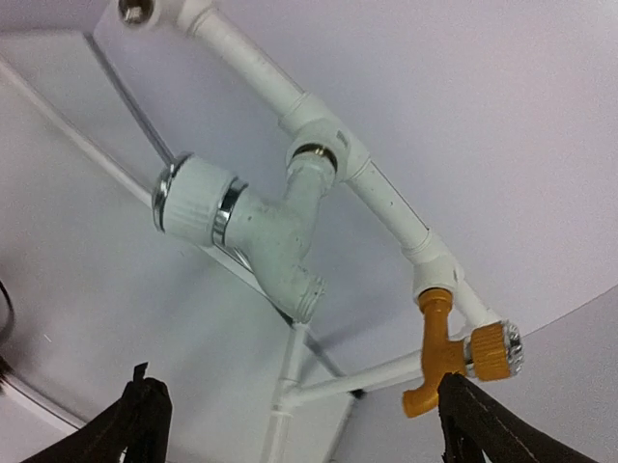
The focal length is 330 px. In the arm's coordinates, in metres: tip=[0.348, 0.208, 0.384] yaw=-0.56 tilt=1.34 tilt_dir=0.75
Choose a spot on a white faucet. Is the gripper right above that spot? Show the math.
White faucet: at (256, 231)
Spot straight below the gripper: (63, 423)
Error right in the image ≈ -0.016 m, ignoring height (the point only appears right of the landing spot because of the viewpoint)
Error up in the image ≈ 0.068 m
Image right, in the arm's axes = (cos(yaw), sin(yaw)) = (cos(-0.56), sin(-0.56)) = (0.847, -0.531)
Image up, in the arm's axes = (-sin(yaw), cos(yaw)) = (0.531, 0.847)
Move = error right · image right + error up · image up = -0.016 · (0.847, -0.531) + 0.068 · (0.531, 0.847) = (0.023, 0.066) m
New position = tip + move = (0.348, 0.208) + (0.023, 0.066) = (0.371, 0.274) m
Length of the move = √(0.023² + 0.066²) = 0.070 m
Lined up (within 0.02 m)? 0.070 ≥ 0.02, so no
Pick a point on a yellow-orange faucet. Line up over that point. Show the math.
Yellow-orange faucet: at (436, 352)
Spot straight below the gripper: (63, 423)
Error right in the image ≈ 0.137 m
Error up in the image ≈ 0.054 m
Image right, in the arm's axes = (cos(yaw), sin(yaw)) = (cos(-0.56), sin(-0.56)) = (0.847, -0.531)
Image up, in the arm's axes = (-sin(yaw), cos(yaw)) = (0.531, 0.847)
Move = error right · image right + error up · image up = 0.137 · (0.847, -0.531) + 0.054 · (0.531, 0.847) = (0.145, -0.027) m
New position = tip + move = (0.348, 0.208) + (0.145, -0.027) = (0.493, 0.181) m
Length of the move = √(0.145² + (-0.027)²) = 0.147 m
Lined up to begin with (within 0.02 m)? 0.147 ≥ 0.02, so no
